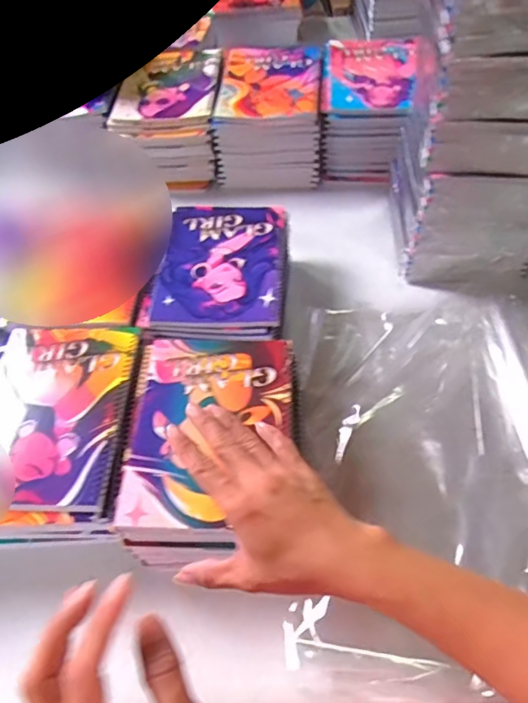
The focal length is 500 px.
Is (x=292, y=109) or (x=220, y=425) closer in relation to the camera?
(x=220, y=425)

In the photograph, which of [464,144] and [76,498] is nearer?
[76,498]

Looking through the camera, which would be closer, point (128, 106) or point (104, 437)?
point (104, 437)

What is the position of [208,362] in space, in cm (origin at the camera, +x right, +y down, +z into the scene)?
(-5.7, 1.1, 51.4)

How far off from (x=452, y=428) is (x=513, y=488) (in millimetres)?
79

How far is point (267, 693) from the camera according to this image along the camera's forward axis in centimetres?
40.7

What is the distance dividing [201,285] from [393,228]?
0.296 metres

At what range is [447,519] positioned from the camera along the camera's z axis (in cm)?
47.8

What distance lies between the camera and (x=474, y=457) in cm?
51.0

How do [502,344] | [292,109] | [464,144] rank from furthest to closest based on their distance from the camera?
[292,109] → [502,344] → [464,144]

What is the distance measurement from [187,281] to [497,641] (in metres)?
0.447

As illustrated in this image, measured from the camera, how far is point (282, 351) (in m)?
0.514

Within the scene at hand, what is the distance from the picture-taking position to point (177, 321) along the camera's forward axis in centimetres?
55.0

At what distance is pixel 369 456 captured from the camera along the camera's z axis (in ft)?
1.688

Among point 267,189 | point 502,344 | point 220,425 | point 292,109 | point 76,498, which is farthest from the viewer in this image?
point 267,189

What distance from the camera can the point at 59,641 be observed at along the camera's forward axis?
0.245 m

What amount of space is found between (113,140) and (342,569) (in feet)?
2.169

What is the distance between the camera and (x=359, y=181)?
755mm

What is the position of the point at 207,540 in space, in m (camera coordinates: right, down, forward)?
(-0.048, 0.161, 0.423)

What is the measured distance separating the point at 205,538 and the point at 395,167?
1.789 feet

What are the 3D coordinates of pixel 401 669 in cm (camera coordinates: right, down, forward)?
(11.2, 25.9, 40.4)

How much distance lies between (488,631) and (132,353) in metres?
0.394

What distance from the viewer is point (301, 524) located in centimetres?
31.8
